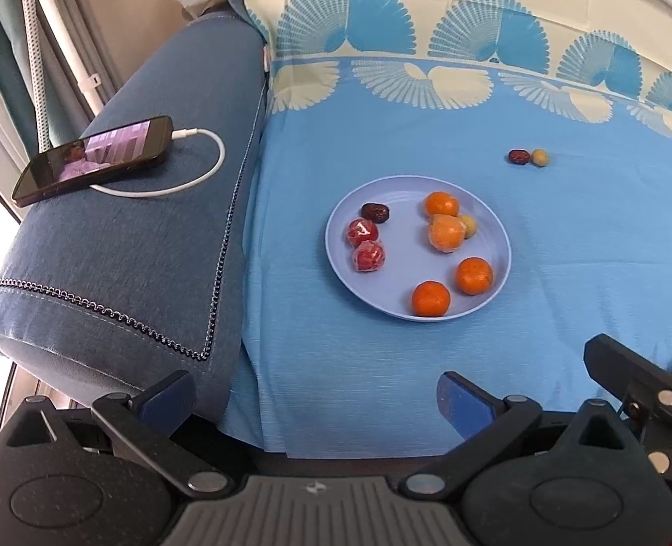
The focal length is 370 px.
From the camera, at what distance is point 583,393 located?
291 millimetres

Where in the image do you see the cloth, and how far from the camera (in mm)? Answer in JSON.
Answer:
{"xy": [578, 261], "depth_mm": 380}

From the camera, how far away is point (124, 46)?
0.751 metres

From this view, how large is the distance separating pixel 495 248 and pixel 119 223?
368 mm

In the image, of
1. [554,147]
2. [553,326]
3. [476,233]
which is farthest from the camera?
[554,147]

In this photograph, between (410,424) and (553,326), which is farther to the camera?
(553,326)

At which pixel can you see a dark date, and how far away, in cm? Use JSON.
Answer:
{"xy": [375, 211], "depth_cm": 41.6}

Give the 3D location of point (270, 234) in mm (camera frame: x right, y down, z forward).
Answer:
(-75, -44, 415)

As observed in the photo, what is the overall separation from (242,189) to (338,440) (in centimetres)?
30.7

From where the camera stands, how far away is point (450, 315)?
0.346 meters

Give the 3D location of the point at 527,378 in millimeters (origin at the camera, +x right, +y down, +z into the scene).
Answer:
(183, 98, 308)

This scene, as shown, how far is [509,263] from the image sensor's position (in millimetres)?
354

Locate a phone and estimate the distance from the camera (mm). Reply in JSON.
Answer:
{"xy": [93, 159], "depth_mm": 266}

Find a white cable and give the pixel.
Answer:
(222,151)

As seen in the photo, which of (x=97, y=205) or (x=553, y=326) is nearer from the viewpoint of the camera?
(x=97, y=205)

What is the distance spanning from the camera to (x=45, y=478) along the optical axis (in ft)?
0.149

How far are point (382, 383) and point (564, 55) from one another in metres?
0.784

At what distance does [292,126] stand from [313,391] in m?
0.426

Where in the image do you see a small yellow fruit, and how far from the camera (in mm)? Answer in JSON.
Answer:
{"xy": [469, 225], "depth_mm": 393}

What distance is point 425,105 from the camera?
22.94 inches

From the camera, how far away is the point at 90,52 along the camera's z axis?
672mm

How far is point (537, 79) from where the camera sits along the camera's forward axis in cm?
63.0

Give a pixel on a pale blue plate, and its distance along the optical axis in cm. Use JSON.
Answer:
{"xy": [409, 191], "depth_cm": 44.1}
